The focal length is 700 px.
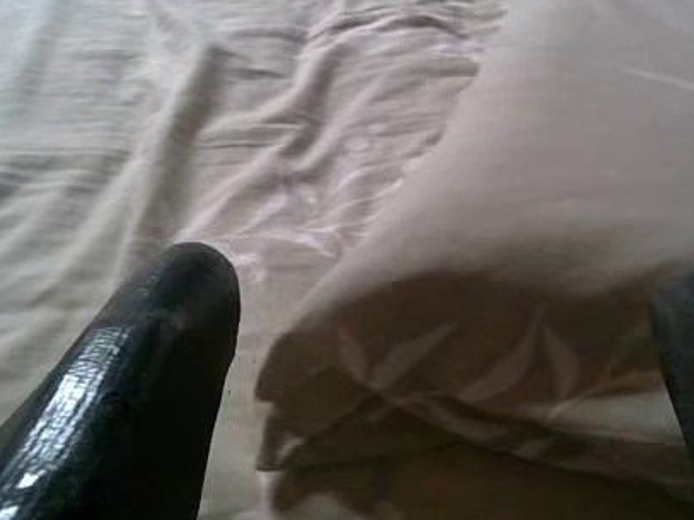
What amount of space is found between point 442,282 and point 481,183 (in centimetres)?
4.5

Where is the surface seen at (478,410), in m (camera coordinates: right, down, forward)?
(0.054, 0.062, 0.279)

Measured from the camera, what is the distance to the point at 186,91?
51.0 centimetres

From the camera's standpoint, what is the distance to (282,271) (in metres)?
0.39

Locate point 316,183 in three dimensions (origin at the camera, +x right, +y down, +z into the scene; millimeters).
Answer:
(-20, -50, 446)

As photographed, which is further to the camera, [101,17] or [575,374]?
[101,17]

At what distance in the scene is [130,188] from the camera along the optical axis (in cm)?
45.1

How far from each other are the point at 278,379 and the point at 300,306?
37 mm

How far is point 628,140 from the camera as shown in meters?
0.28

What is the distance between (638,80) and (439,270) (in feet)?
0.46

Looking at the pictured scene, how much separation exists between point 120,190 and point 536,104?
0.28 metres

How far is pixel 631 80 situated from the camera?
0.31 m

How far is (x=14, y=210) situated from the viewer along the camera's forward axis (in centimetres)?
44.7

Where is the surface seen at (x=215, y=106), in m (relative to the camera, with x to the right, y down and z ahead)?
(-0.095, -0.112, 0.502)

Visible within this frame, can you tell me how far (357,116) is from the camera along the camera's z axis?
1.607ft

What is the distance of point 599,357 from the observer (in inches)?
9.69

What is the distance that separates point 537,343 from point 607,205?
0.06 metres

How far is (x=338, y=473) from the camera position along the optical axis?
0.998ft

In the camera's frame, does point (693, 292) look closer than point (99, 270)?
Yes

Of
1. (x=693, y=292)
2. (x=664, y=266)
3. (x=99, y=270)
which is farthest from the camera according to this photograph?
(x=99, y=270)

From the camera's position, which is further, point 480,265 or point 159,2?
point 159,2

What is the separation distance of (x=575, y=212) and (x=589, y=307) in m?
0.04

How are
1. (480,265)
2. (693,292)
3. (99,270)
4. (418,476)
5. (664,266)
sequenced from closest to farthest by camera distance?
(693,292)
(664,266)
(480,265)
(418,476)
(99,270)
